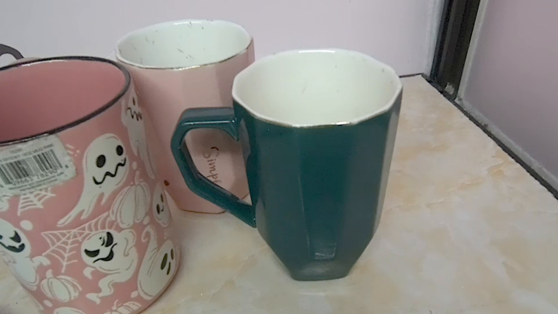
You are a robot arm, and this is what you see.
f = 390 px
**I need the width of the dark teal faceted mug seen at (319, 193).
(1) 6.8 centimeters (2) 10.4 centimeters**
(2) 10.4 centimeters

**distance from the dark teal faceted mug seen at (319, 193) to the pink ghost-and-pumpkin mug seen at (62, 217)?
(1) 12.1 centimeters (2) 126.2 centimeters (3) 26.4 centimeters (4) 57.7 centimeters**
(1) 12.1 centimeters

